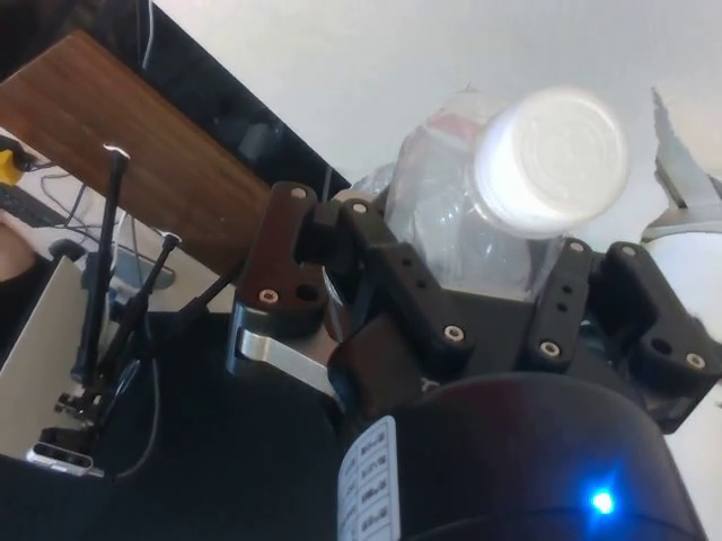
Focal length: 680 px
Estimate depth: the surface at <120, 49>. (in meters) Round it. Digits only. 0.84
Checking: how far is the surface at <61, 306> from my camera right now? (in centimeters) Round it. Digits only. 129
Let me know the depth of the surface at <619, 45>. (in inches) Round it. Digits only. 20
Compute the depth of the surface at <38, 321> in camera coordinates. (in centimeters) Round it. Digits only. 125
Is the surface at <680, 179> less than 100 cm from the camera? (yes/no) Yes.
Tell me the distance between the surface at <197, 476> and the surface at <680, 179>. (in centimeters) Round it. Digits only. 120
